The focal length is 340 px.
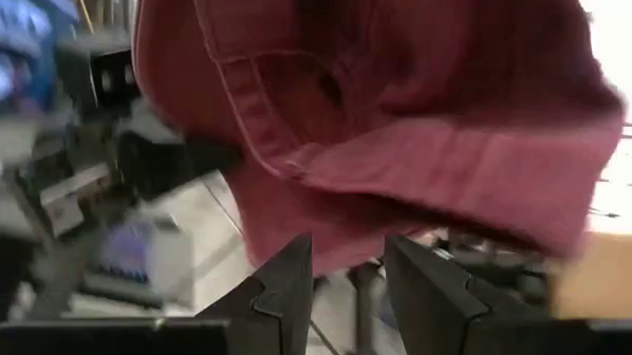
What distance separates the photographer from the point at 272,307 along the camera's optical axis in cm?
6.0

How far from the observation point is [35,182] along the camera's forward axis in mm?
196

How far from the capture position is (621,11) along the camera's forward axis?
6.263 feet

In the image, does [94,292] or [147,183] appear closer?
[147,183]

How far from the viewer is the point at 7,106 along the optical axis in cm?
100.5

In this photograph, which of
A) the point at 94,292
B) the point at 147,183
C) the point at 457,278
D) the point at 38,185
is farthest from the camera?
the point at 94,292

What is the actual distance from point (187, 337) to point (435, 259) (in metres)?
0.064

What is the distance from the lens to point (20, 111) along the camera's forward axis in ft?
3.584

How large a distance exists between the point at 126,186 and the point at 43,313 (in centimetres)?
37.2

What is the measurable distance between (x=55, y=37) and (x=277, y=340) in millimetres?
1435

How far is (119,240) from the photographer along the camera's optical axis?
0.983 m

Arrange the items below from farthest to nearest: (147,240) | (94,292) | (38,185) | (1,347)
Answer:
1. (147,240)
2. (94,292)
3. (38,185)
4. (1,347)

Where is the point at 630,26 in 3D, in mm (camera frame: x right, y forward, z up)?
(1756, 1916, 841)

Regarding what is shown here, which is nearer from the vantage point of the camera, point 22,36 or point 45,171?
point 45,171

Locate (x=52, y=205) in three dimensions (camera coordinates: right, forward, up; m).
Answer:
(-0.159, 0.203, -0.017)

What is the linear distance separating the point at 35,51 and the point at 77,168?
114.2 cm

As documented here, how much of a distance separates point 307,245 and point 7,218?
0.909m

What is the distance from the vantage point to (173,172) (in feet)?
0.802

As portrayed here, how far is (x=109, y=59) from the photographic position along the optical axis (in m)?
0.245

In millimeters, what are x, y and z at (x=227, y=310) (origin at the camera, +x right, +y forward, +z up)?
(-16, 60, -23)

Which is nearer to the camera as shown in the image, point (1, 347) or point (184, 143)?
point (1, 347)

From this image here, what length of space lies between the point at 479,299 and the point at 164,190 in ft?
0.759

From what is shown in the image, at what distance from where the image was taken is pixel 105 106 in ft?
0.824
